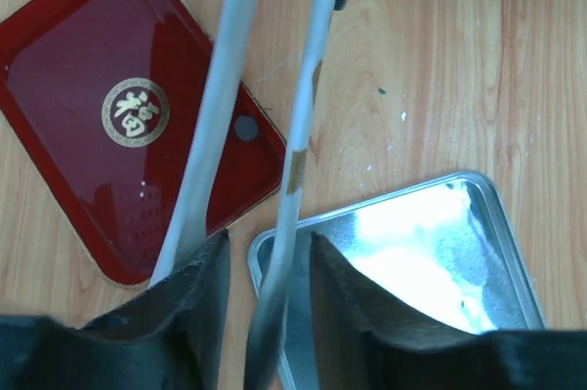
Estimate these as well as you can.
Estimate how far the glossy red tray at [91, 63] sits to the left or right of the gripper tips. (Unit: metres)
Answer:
left: 0.147 metres
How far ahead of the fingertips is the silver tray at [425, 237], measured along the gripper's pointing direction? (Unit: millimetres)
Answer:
approximately 88 millimetres
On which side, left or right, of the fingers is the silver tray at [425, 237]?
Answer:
right
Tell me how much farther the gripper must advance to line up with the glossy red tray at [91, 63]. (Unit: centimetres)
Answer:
approximately 21.5 centimetres
